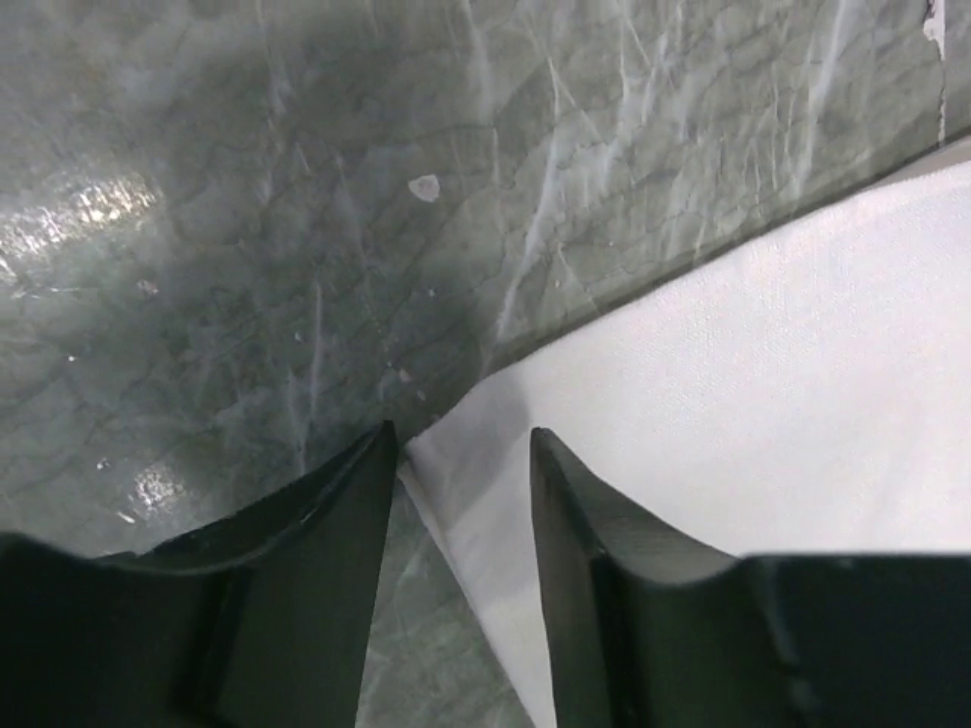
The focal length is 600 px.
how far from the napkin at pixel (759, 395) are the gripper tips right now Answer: Right now, the napkin at pixel (759, 395) is 0.11 m from the gripper tips.
